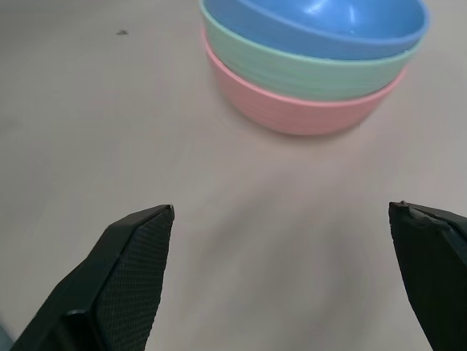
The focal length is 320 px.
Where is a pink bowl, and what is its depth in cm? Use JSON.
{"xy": [284, 114], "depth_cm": 19.7}
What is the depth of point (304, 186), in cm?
22.0
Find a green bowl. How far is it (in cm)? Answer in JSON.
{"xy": [283, 72], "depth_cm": 17.3}
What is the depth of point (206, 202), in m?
0.205
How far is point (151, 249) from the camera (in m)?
0.083
